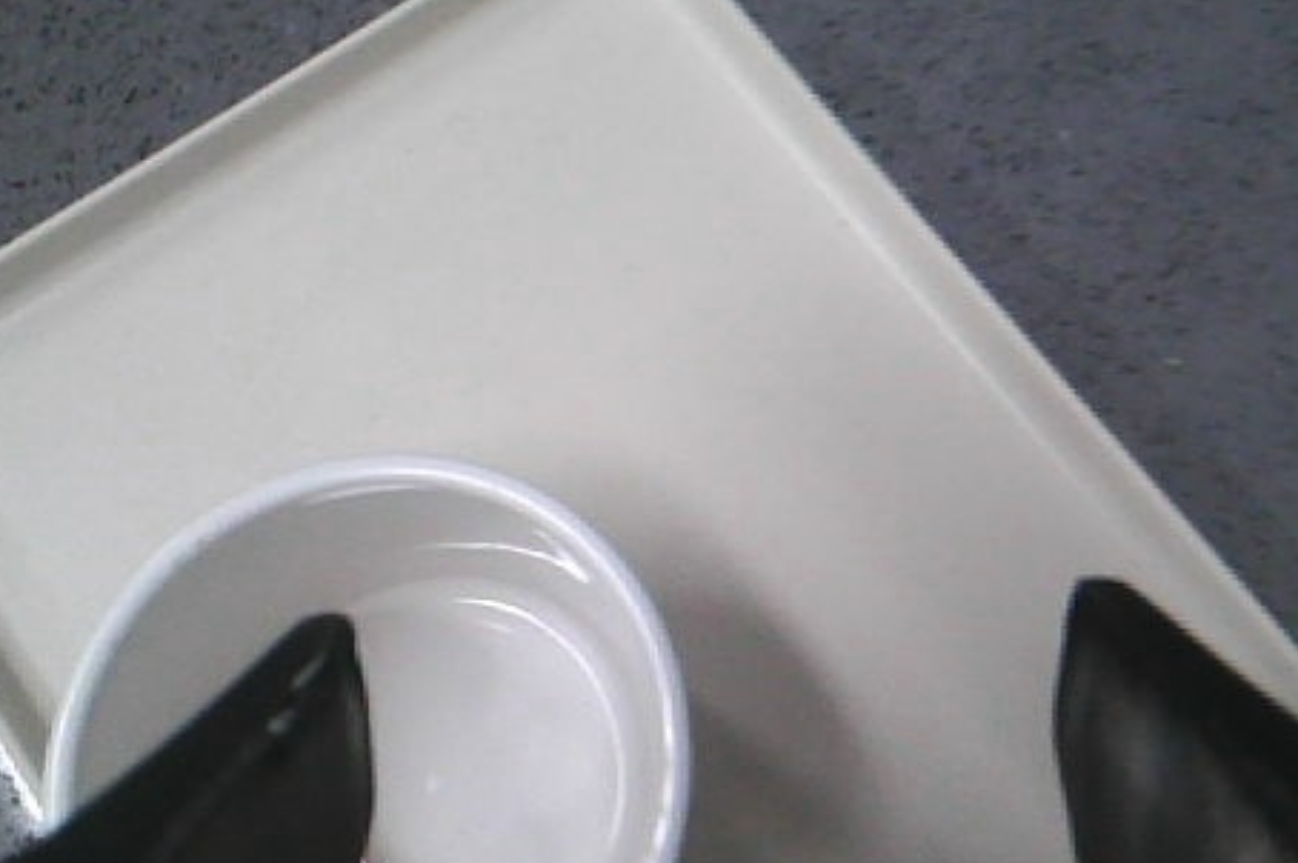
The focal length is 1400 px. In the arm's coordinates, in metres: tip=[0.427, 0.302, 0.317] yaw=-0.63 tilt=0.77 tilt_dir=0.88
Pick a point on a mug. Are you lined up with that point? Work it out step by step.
Mug: at (484, 672)
Going straight down, the gripper lands at: (700, 812)
Error right in the picture ≈ -0.042 m
Error up in the picture ≈ 0.035 m
Picture right, in the arm's axes = (cos(yaw), sin(yaw)) = (cos(-0.63), sin(-0.63)) = (0.808, -0.589)
Picture up, in the arm's axes = (-sin(yaw), cos(yaw)) = (0.589, 0.808)
Move = error right × picture right + error up × picture up = -0.042 × (0.808, -0.589) + 0.035 × (0.589, 0.808) = (-0.013, 0.053) m
Target = tip + move = (0.427, 0.302) + (-0.013, 0.053) = (0.414, 0.355) m
Distance to move = √((-0.013)² + 0.053²) = 0.055 m
Lined up (within 0.02 m)? 0.055 ≥ 0.02, so no
